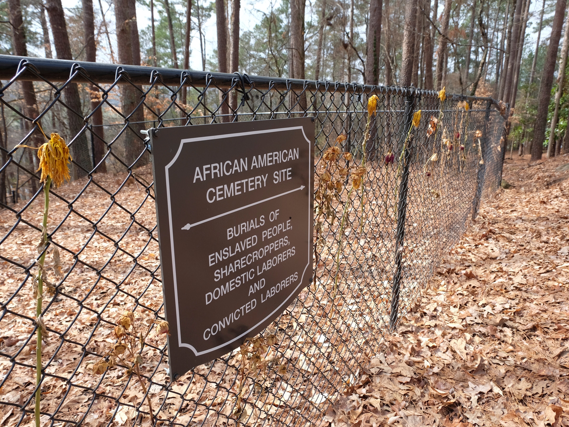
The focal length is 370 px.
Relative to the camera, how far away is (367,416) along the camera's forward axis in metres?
2.34

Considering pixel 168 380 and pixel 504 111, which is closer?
pixel 168 380

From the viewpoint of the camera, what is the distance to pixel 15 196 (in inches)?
573

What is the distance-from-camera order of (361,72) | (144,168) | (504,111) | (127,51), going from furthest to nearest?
(361,72)
(144,168)
(127,51)
(504,111)

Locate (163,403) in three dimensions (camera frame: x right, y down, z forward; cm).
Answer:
(-45, 71, 139)

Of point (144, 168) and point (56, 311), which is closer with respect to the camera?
point (56, 311)

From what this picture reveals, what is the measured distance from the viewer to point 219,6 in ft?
40.3

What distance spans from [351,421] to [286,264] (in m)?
1.29

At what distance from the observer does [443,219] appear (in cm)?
492

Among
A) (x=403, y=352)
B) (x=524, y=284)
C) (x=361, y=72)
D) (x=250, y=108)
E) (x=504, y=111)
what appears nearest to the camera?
(x=250, y=108)

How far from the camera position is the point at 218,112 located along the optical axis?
14549 mm

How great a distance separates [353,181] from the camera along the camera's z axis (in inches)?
85.6

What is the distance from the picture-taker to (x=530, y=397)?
232cm

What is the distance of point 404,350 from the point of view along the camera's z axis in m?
2.98

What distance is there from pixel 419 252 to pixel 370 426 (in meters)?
2.64

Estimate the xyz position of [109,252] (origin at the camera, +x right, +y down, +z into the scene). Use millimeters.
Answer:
(-2829, 633, 6060)

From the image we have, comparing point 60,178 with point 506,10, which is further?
point 506,10

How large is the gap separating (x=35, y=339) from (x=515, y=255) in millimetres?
5465

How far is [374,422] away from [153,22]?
94.2ft

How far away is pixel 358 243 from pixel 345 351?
0.88m

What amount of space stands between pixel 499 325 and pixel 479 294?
1.94 feet

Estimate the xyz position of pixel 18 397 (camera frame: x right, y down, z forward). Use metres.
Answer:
(-1.93, 1.34, 2.74)

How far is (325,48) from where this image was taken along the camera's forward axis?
107ft
